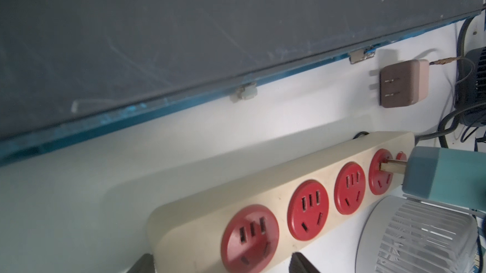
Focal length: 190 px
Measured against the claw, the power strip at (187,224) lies left.
